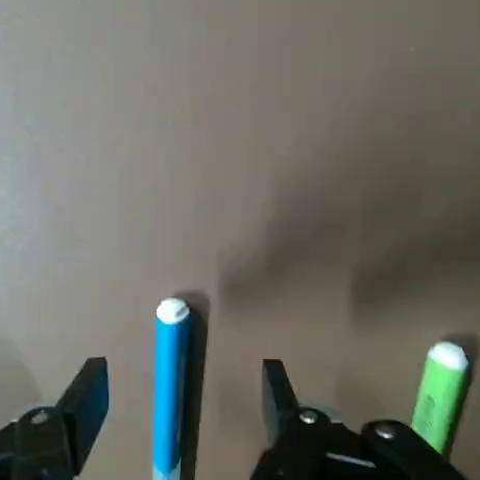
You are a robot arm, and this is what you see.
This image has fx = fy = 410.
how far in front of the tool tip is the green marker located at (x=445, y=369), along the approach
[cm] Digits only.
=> 2.4
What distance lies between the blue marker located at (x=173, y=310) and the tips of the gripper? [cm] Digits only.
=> 3.6
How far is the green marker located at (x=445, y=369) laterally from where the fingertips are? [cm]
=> 11.5 right
